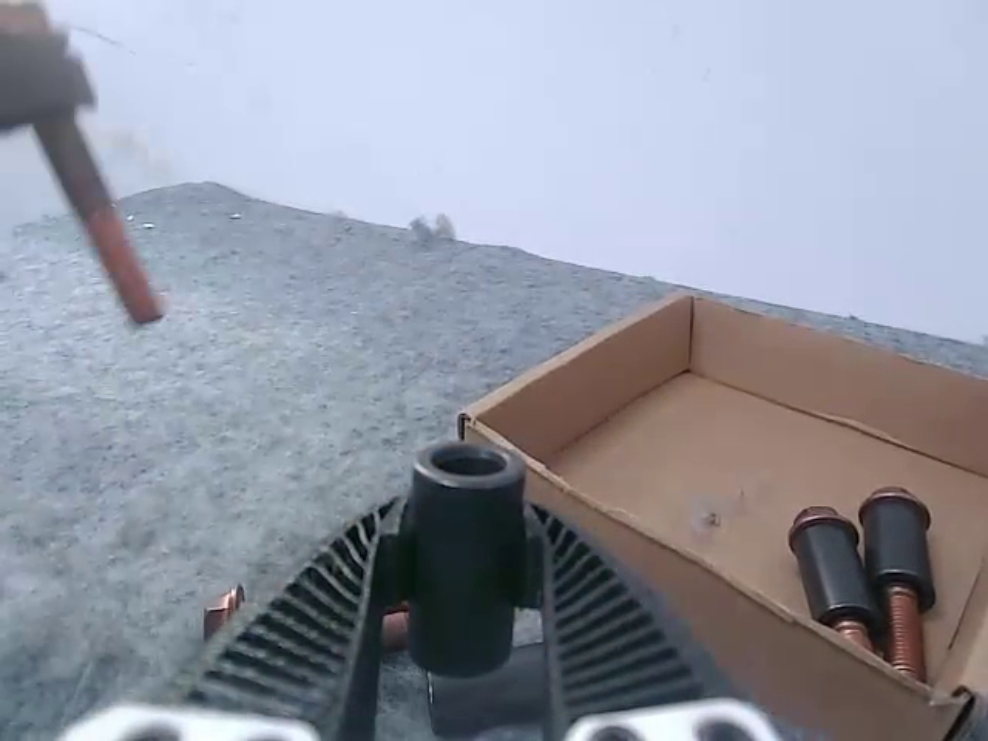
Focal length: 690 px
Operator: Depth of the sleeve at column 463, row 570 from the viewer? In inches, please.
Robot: 4.3 inches
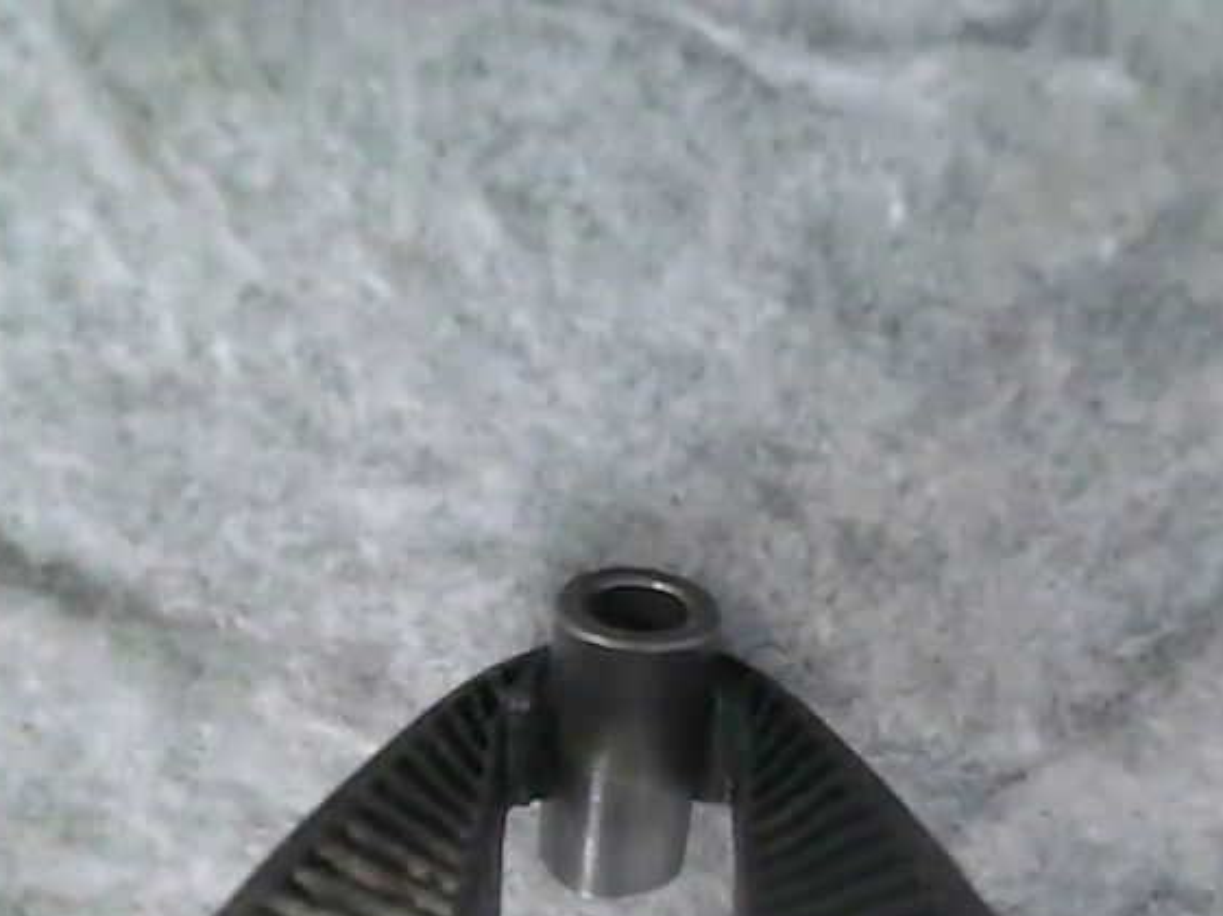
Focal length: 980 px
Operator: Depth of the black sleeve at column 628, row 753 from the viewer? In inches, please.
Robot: 4.2 inches
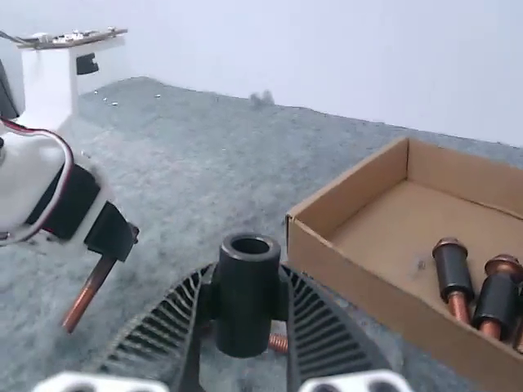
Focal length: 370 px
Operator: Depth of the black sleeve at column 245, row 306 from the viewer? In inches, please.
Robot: 4.3 inches
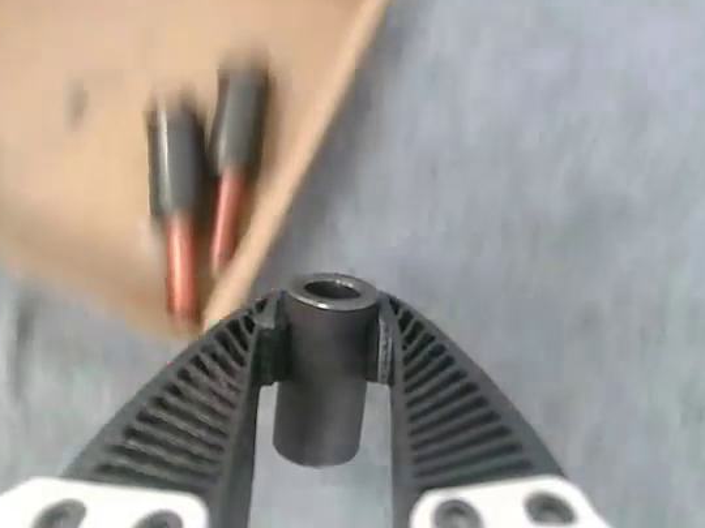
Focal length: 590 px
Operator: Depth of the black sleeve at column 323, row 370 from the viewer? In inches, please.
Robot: 4.4 inches
